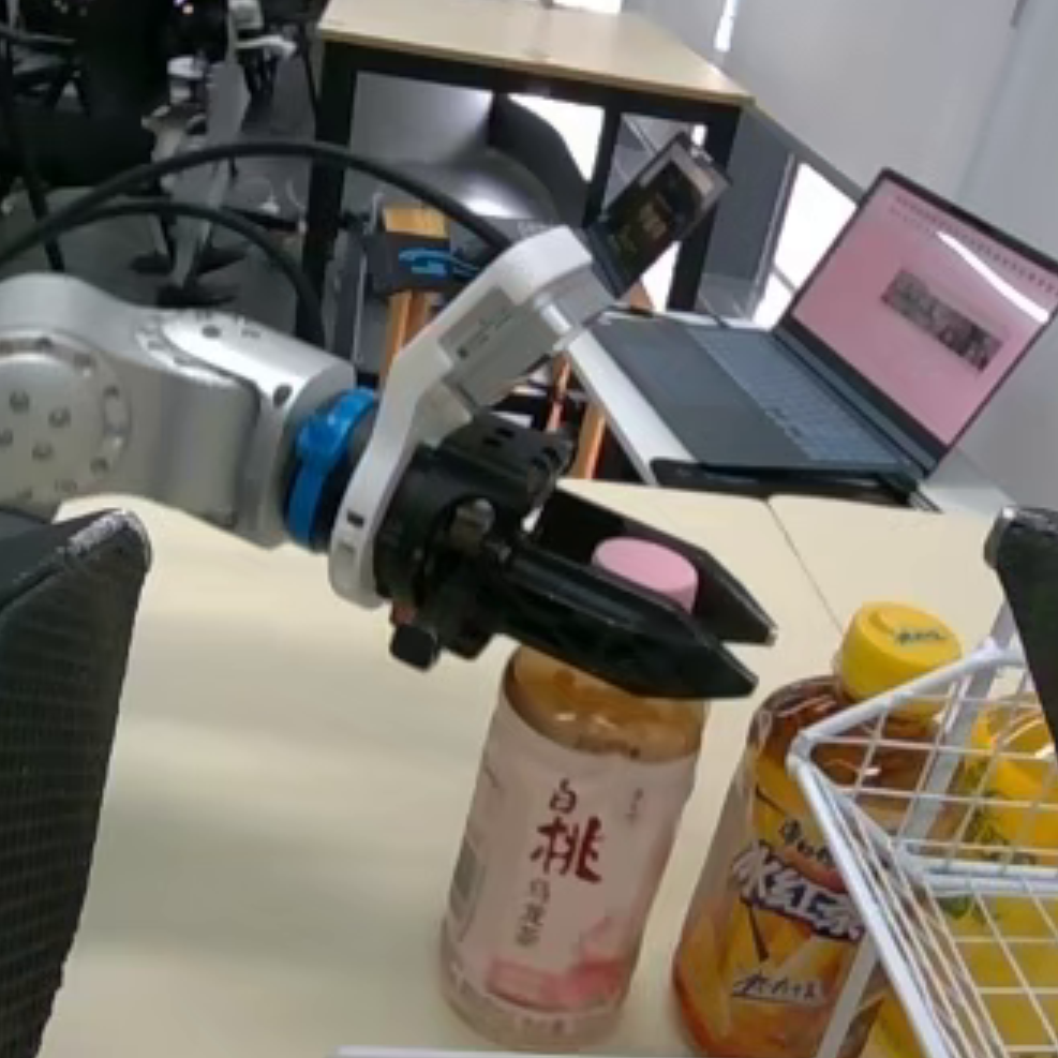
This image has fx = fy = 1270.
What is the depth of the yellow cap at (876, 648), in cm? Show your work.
Physical size ≈ 3.0 cm
Edge pixels: (841, 664), (938, 621)
Size in pixels = sqrt((938 - 841)^2 + (664 - 621)^2) = 106 px
Distance = focal length * physical size / size in pixels = 1270 * 3.0 / 106 = 35.9 cm
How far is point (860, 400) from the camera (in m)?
1.160
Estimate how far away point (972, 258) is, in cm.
114.3
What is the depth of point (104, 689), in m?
0.092
